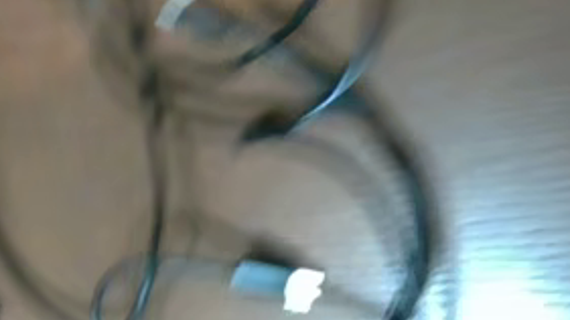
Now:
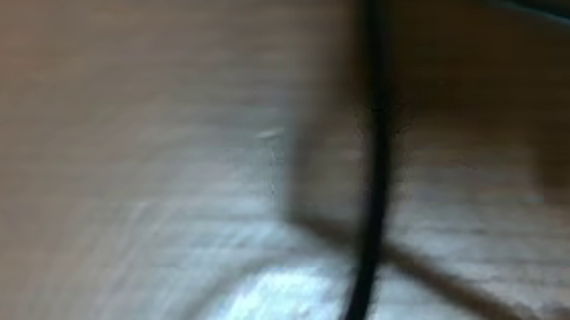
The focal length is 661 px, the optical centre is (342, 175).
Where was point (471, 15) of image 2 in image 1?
[200, 121]
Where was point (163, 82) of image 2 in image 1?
[117, 162]
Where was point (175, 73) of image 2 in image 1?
[120, 158]
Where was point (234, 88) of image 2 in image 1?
[138, 160]
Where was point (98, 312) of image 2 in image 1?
[116, 253]
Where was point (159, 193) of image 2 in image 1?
[124, 203]
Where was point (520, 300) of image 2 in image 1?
[245, 227]
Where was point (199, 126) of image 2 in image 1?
[131, 176]
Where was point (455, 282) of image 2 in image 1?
[222, 223]
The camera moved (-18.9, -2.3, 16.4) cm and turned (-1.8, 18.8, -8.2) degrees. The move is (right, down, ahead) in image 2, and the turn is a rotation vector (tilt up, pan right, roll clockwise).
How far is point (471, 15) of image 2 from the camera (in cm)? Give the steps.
In image 1: (200, 121)
Lens distortion: small
Corrected for the turn = (200, 121) rotated by (1.8, -18.8, 8.2) degrees = (-41, 51)
Disparity in x = -41 − 471 = -512 px
Pixels from centre = -41 − 342 = -383 px
Depth = (focal length × move right − pixels from centre × move ahead) ÷ disparity = (661 × (-18.9) − (-383) × 16.4) ÷ (-512) = (-12492.9 − (-6281.2)) ÷ (-512) = -6211.7 ÷ (-512) = 12.1 cm
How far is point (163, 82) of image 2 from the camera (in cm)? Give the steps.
In image 1: (117, 162)
Lens distortion: small
Corrected for the turn = (117, 162) rotated by (1.8, -18.8, 8.2) degrees = (-160, 81)
Disparity in x = -160 − 163 = -323 px
Pixels from centre = -160 − 342 = -502 px
Depth = (focal length × move right − pixels from centre × move ahead) ÷ disparity = (661 × (-18.9) − (-502) × 16.4) ÷ (-323) = (-12492.9 − (-8232.8)) ÷ (-323) = -4260.1 ÷ (-323) = 13.2 cm
